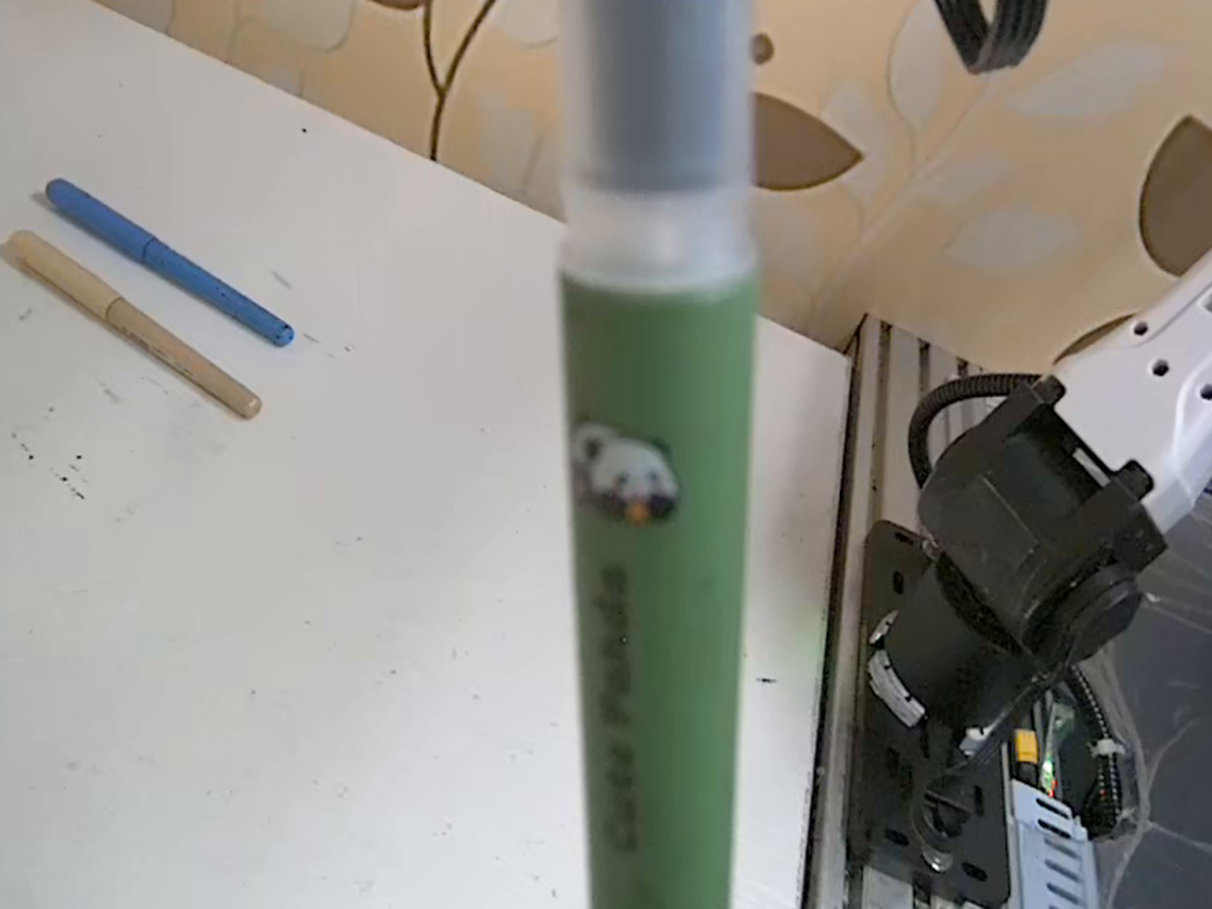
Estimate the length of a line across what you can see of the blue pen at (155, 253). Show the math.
True size ≈ 14.0 cm
Edge pixels: (47, 185), (290, 340)
Size in pixels = sqrt((290 - 47)^2 + (340 - 185)^2) = 288 px
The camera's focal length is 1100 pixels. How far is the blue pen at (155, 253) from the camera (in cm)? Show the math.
Depth = focal length * true size / size in pixels = 1100 * 14.0 / 288 = 53.5 cm
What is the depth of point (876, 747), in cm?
46.9
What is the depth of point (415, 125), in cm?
75.8
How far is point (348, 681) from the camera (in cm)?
41.3
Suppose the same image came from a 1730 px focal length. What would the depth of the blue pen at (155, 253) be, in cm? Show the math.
Depth = focal length * true size / size in pixels = 1730 * 14.0 / 288 = 84.1 cm
